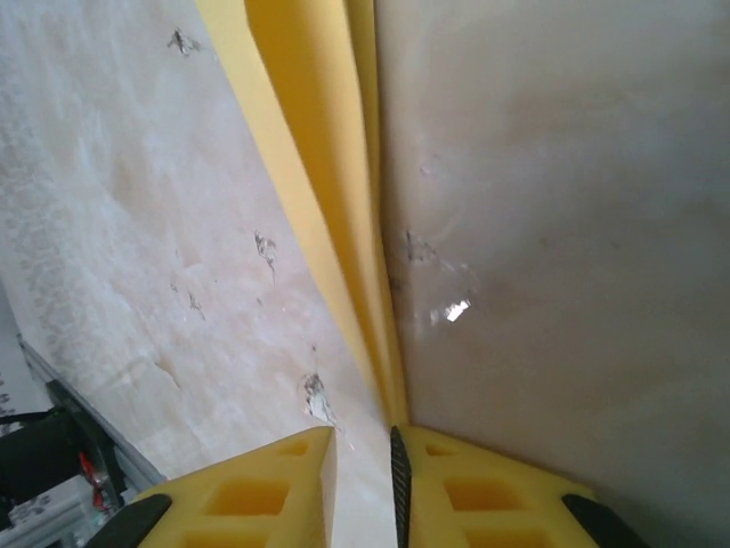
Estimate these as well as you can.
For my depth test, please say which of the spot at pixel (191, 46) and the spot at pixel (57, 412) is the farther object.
The spot at pixel (57, 412)
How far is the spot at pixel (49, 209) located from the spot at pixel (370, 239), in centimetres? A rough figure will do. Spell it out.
Twenty-seven centimetres
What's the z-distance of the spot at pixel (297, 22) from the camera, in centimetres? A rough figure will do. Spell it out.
Seven centimetres
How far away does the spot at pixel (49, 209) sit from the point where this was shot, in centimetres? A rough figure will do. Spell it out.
Twenty-seven centimetres
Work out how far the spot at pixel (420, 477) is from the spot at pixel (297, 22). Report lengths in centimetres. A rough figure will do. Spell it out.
Eight centimetres
